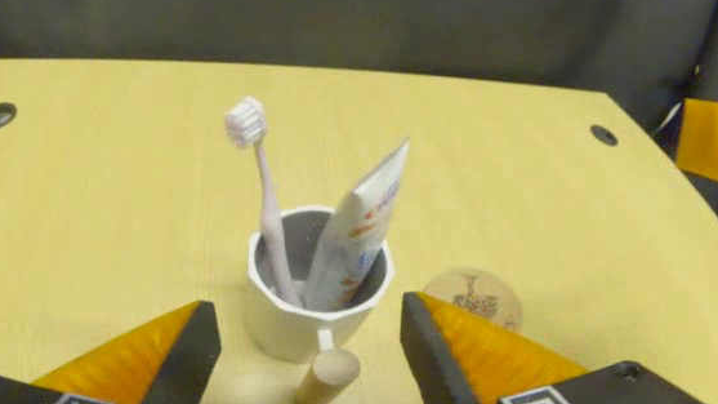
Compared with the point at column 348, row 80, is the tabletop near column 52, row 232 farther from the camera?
no
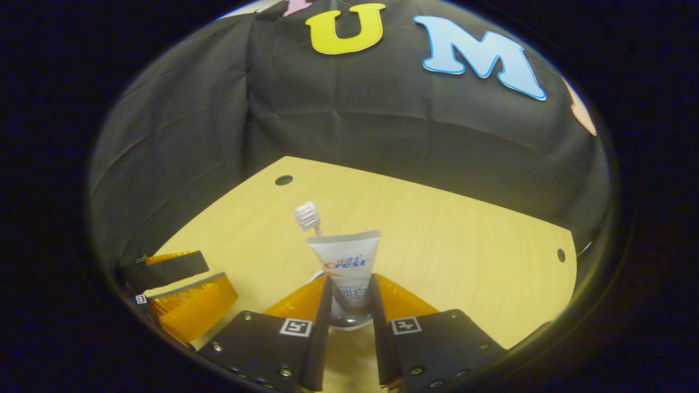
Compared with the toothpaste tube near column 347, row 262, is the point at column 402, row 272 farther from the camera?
yes
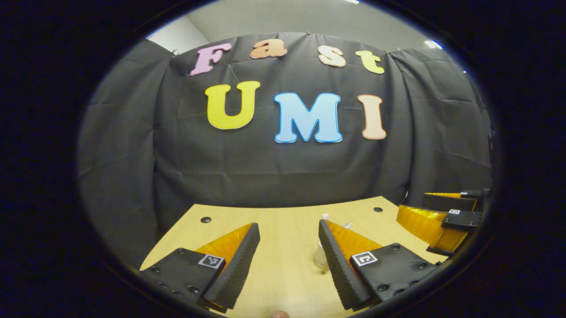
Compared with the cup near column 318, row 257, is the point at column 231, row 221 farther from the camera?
yes
